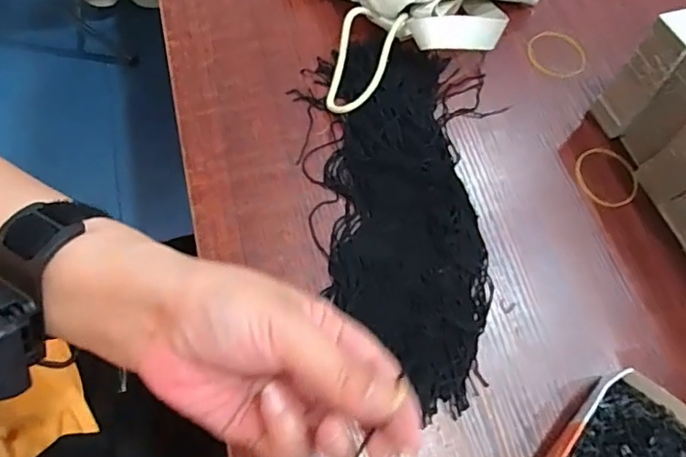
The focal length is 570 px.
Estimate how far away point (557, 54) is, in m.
0.498
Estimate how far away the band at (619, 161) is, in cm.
44.2
